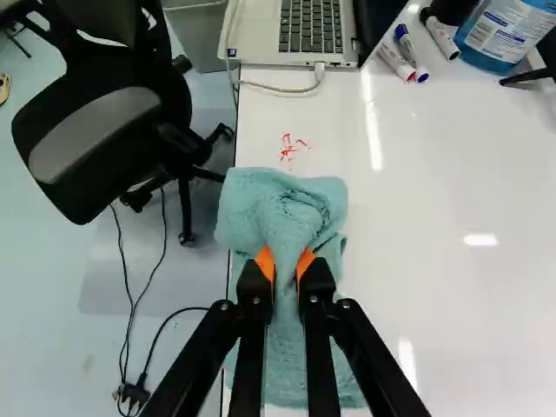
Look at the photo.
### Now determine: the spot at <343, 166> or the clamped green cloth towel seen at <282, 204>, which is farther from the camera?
The spot at <343, 166>.

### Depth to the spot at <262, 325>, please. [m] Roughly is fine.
About 0.11m.

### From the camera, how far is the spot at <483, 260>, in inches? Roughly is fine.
About 10in.

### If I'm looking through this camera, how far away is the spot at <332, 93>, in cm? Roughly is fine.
About 31cm.

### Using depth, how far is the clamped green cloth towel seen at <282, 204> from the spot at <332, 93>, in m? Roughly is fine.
About 0.24m.

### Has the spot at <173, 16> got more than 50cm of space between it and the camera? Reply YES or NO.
YES.

